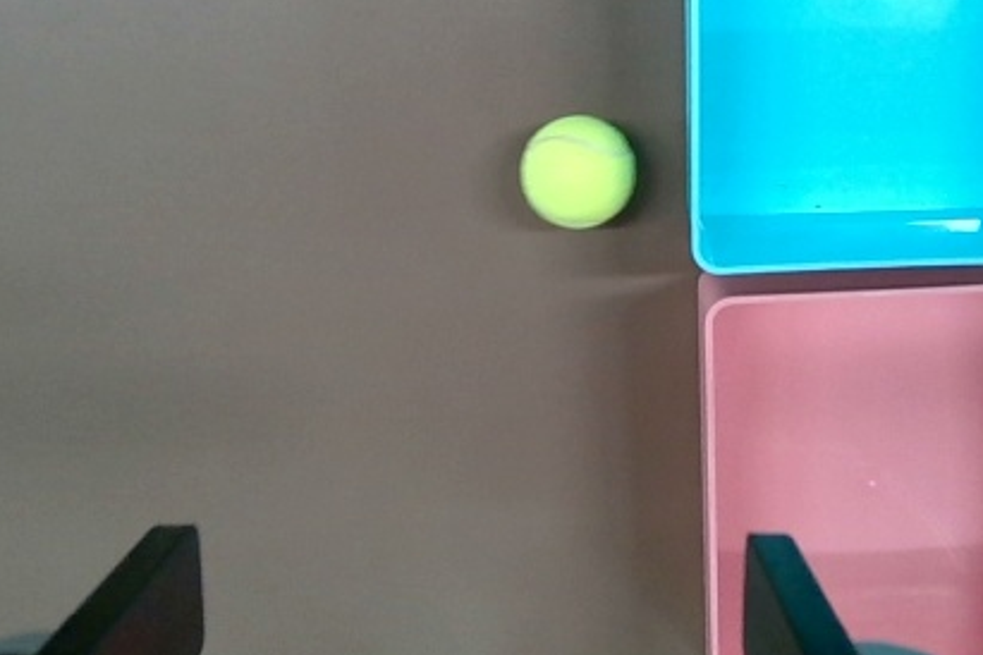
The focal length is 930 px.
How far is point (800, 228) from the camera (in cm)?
55.6
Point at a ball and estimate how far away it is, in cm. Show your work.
Position in the image: (579, 173)
Edge pixels: (520, 173), (637, 173)
Apparent span = 637 - 520 = 117 px
Actual span ≈ 6.8 cm
Distance from the camera = focal length · actual span / apparent span = 930 · 6.8 / 117 = 54.1 cm
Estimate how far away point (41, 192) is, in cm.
60.0
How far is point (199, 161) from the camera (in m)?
0.593
